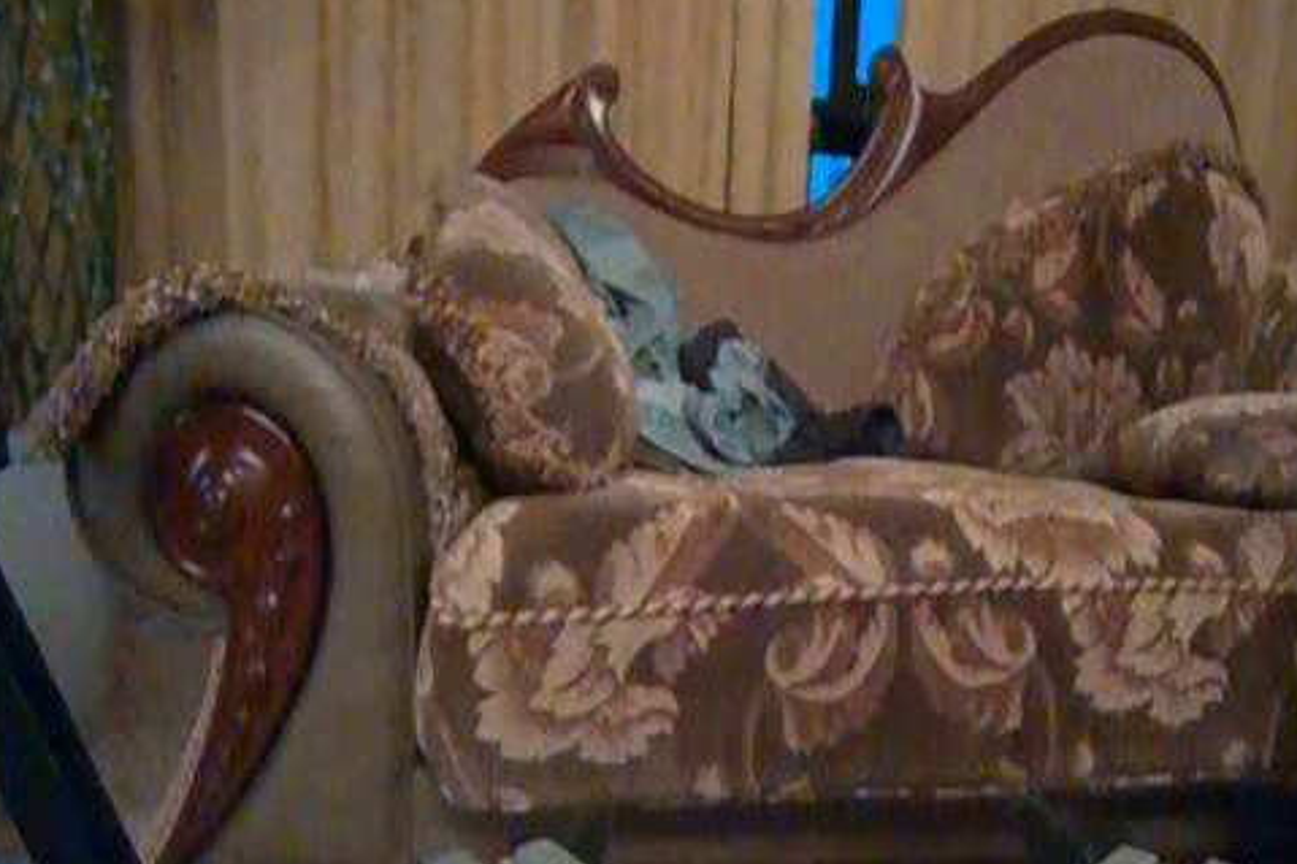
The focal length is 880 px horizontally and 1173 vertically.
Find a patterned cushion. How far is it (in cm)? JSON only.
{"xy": [1103, 307], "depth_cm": 156.2}
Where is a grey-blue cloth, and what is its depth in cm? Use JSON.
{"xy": [724, 429], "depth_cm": 136.3}
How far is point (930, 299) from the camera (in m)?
1.534
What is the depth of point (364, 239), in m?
2.099
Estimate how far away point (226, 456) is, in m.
0.811
